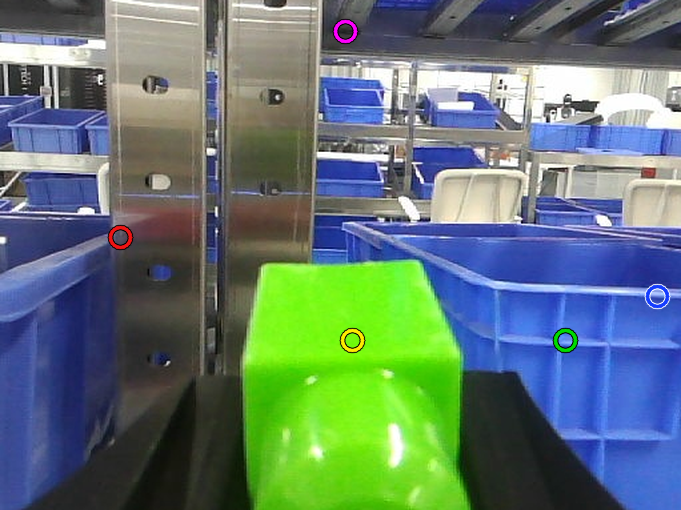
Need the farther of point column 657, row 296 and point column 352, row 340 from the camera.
Point column 657, row 296
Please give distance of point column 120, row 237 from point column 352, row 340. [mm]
249 millimetres
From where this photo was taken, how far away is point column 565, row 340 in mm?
317 millimetres
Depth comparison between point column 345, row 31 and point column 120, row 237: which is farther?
Point column 345, row 31
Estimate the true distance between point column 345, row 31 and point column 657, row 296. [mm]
741 millimetres
